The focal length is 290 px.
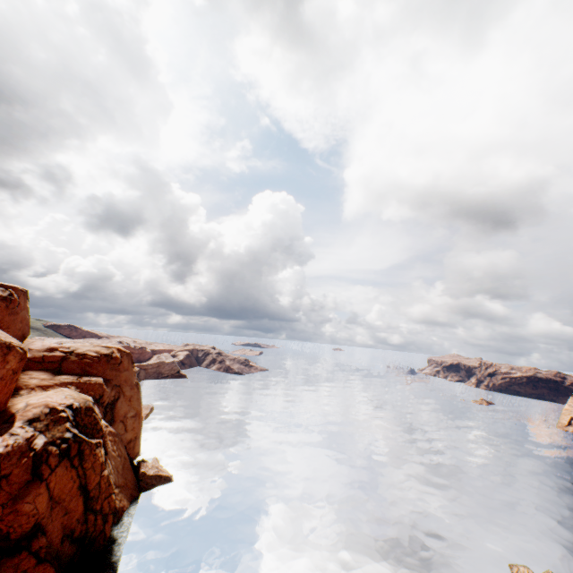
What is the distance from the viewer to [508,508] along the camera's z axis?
151 ft

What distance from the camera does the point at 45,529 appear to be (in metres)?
24.5

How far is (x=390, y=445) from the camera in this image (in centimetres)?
6812

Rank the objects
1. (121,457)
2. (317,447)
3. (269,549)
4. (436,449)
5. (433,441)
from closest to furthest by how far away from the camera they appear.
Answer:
(269,549) < (121,457) < (317,447) < (436,449) < (433,441)

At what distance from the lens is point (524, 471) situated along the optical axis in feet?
197

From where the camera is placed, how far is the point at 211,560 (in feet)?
103

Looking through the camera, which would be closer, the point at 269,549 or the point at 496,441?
the point at 269,549

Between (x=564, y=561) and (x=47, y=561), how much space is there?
56497 millimetres

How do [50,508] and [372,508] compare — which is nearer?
[50,508]

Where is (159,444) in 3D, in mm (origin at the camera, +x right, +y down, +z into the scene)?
(-25854, 32249, 58469)

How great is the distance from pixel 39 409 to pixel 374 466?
55.4m

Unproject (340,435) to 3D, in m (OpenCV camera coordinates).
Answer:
(13.58, 37.36, 71.81)

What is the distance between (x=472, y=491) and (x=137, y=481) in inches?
2204

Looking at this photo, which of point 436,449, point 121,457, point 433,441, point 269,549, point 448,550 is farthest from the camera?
point 433,441

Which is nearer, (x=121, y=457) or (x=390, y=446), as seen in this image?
(x=121, y=457)

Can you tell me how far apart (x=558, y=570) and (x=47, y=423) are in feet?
196

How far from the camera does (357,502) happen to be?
44.2 meters

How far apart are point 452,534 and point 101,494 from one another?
44.8 meters

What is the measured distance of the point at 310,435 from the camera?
7006cm

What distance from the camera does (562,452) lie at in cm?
7288

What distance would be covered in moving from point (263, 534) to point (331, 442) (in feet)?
112

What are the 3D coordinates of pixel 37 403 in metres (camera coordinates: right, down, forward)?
(-26.38, 12.36, 30.31)

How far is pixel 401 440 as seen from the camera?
71.6 m
